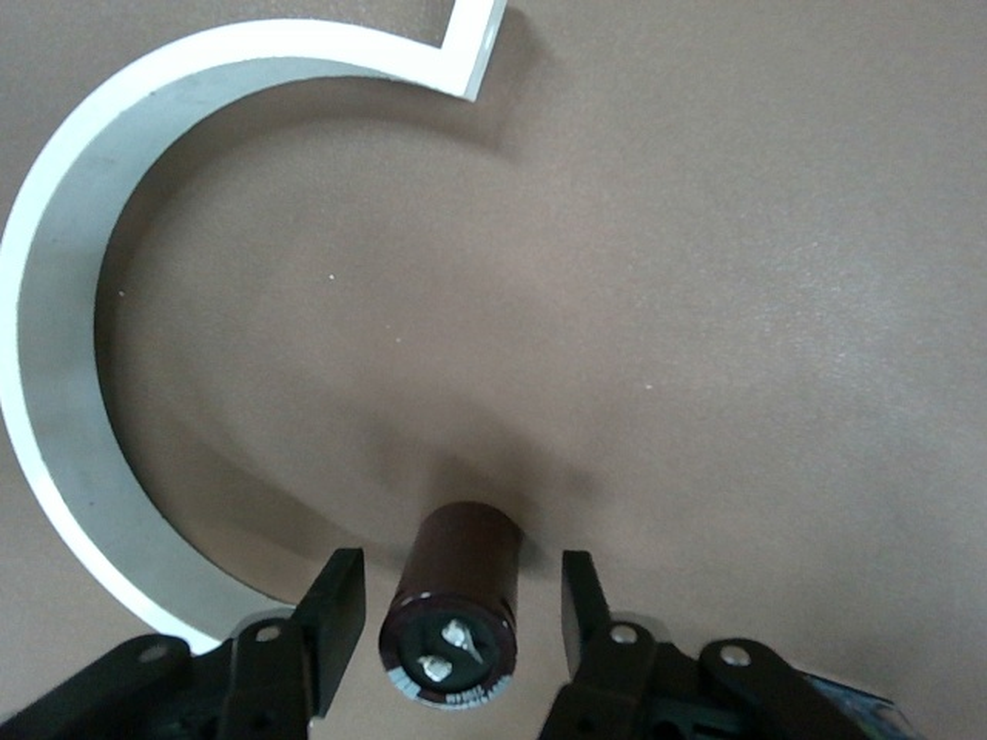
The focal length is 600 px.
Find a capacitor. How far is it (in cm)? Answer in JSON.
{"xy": [451, 603], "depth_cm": 11.9}
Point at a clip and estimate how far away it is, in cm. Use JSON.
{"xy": [93, 341], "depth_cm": 15.7}
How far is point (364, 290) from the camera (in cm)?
15.0
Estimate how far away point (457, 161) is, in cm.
14.0
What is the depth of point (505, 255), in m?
0.145
